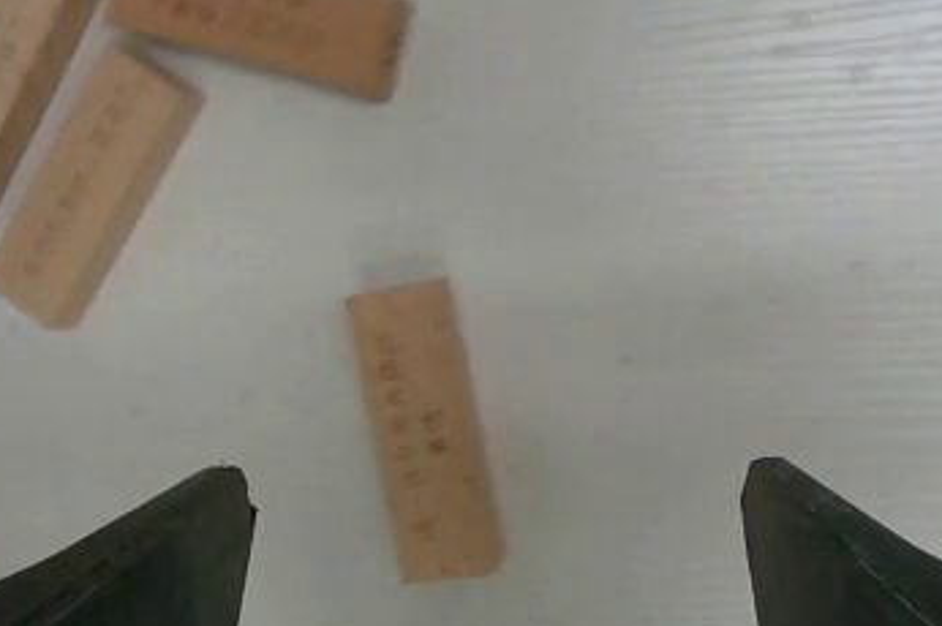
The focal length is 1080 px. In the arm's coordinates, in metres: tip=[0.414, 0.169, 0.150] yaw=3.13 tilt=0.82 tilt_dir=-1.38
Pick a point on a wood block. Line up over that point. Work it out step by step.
Wood block: at (276, 17)
Where the gripper would land: (618, 385)
Offset right in the image ≈ -0.080 m
Offset up in the image ≈ 0.090 m
Image right, in the arm's axes = (cos(yaw), sin(yaw)) = (cos(3.13), sin(3.13)) = (-1.000, 0.012)
Image up, in the arm's axes = (-sin(yaw), cos(yaw)) = (-0.012, -1.000)
Move = offset right * image right + offset up * image up = -0.080 * (-1.000, 0.012) + 0.090 * (-0.012, -1.000) = (0.079, -0.091) m
New position = tip + move = (0.414, 0.169) + (0.079, -0.091) = (0.493, 0.078) m
Distance to move = sqrt(0.079^2 + (-0.091)^2) = 0.121 m
Lined up before moving (within 0.02 m)? 0.121 >= 0.02, so no
